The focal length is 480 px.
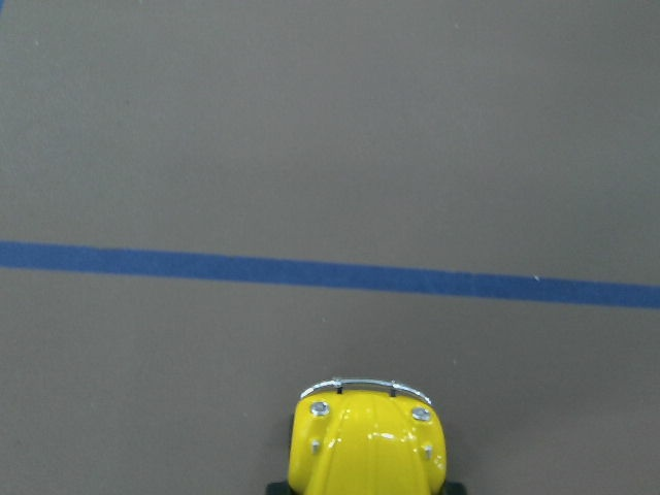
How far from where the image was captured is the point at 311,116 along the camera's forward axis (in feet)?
0.672

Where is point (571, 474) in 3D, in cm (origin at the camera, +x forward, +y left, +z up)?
(18.0, -9.1, -8.5)

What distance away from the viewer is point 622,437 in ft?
0.611

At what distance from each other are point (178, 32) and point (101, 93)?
43 mm

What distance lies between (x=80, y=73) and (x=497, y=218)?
183 mm

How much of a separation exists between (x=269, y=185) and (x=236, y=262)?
35 millimetres

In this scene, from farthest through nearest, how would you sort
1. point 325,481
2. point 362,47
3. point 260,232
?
point 362,47 → point 260,232 → point 325,481

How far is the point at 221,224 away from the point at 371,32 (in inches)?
4.48

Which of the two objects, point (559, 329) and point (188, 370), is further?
point (559, 329)

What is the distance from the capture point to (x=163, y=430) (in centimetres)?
16.6

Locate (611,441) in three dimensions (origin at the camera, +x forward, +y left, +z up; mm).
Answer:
(185, -109, -75)

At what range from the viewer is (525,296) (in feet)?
0.643

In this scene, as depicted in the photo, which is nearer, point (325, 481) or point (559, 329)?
point (325, 481)

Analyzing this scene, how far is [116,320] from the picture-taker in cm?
17.3

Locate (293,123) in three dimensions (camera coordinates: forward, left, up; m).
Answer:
(0.203, 0.016, 0.053)

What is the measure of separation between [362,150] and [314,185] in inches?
1.06

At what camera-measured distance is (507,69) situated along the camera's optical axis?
0.737 ft

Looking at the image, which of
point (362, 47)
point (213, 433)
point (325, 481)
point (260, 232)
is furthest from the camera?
point (362, 47)

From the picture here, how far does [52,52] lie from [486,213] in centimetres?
19.3

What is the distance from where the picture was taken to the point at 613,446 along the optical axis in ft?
0.606

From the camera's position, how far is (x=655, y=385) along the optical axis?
0.635 feet

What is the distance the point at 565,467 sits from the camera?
7.10 inches
